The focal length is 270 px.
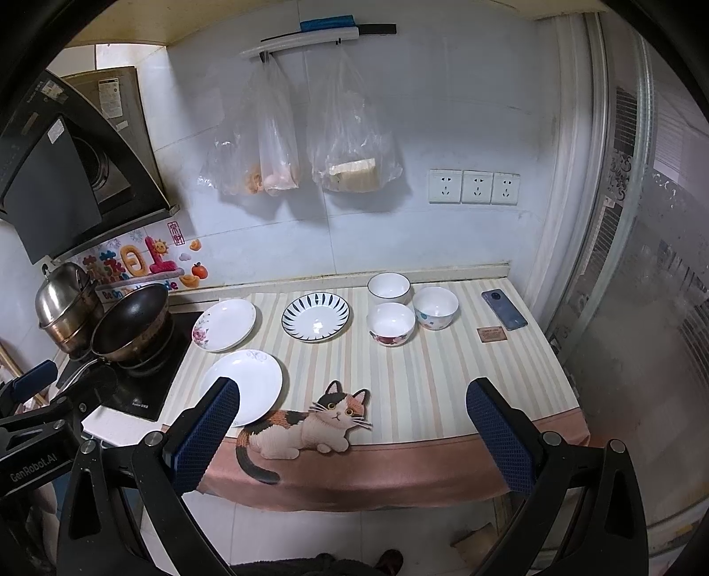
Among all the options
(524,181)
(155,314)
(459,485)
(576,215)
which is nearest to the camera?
(459,485)

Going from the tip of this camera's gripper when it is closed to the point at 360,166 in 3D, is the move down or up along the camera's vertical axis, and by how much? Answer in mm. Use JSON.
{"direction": "up", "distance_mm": 314}

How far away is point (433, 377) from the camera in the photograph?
1.860ft

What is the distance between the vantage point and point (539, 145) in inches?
20.60

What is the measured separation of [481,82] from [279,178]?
0.533 metres

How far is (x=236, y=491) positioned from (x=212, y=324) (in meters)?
0.493

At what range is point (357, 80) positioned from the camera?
42.4 cm

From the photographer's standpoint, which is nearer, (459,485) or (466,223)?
(459,485)

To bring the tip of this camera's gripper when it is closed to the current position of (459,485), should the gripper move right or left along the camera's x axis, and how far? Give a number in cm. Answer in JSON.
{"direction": "right", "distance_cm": 20.2}

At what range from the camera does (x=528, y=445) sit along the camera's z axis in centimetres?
6.6

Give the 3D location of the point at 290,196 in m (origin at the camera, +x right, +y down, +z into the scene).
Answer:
(-0.160, -0.266, 0.650)

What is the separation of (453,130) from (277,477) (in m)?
0.837

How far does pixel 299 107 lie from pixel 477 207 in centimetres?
52.0

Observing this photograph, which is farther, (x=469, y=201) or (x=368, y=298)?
(x=368, y=298)

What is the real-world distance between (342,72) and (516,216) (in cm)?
60.5

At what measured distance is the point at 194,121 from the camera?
1.596 feet

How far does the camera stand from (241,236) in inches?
28.42

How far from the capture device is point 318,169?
1.806ft

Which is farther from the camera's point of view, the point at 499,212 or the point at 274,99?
the point at 499,212

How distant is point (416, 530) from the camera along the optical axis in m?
0.828

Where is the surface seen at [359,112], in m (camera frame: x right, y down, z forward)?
(0.012, -0.367, 0.441)

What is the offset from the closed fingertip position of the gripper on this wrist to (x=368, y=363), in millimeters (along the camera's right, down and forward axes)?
(34, 105, 488)

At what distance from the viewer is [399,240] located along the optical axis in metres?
0.740

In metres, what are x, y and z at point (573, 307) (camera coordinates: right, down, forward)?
(0.626, 0.017, 0.593)

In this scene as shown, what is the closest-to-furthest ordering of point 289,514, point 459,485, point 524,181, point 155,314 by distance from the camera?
point 459,485, point 524,181, point 155,314, point 289,514

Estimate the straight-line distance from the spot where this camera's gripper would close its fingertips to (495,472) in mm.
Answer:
467

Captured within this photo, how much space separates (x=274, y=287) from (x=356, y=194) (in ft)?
1.248
